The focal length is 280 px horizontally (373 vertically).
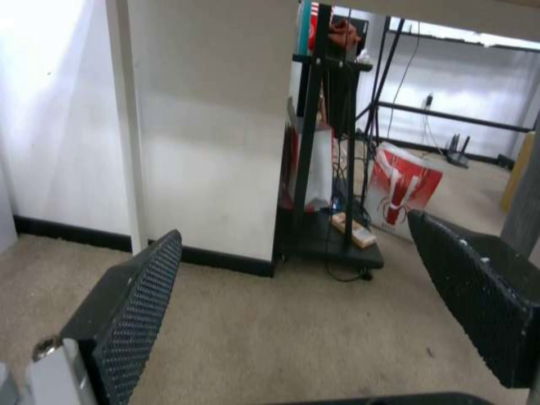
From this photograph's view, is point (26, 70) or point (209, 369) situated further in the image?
point (26, 70)

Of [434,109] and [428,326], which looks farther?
[434,109]

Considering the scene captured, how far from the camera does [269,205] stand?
2.922 feet

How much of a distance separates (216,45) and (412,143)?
2731 millimetres

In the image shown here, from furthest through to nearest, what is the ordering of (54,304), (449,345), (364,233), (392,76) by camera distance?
1. (392,76)
2. (364,233)
3. (449,345)
4. (54,304)

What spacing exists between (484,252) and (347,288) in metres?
0.95

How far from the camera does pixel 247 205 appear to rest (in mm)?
893

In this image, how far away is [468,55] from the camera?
2604mm

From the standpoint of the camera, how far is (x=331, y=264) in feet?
3.58

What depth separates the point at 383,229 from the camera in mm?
1370

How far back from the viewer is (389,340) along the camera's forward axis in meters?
0.84

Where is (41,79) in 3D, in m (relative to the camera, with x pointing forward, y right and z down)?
(0.789, -0.677, -0.285)

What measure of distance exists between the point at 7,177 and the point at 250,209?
2.662 feet

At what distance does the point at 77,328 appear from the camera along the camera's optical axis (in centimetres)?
6.9

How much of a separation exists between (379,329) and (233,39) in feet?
2.56

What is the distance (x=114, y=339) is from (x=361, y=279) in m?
1.06

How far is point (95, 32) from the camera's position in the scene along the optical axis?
29.20 inches

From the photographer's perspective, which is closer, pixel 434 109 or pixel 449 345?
pixel 449 345

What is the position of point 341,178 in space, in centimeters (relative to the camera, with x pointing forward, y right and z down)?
(148.9, 37.4, -12.0)

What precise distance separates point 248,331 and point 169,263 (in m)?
0.72

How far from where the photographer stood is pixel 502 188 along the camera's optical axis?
91.66 inches

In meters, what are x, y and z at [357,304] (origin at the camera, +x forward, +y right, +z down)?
(0.936, 0.291, 0.246)

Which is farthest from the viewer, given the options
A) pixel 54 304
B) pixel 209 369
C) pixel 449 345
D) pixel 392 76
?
pixel 392 76
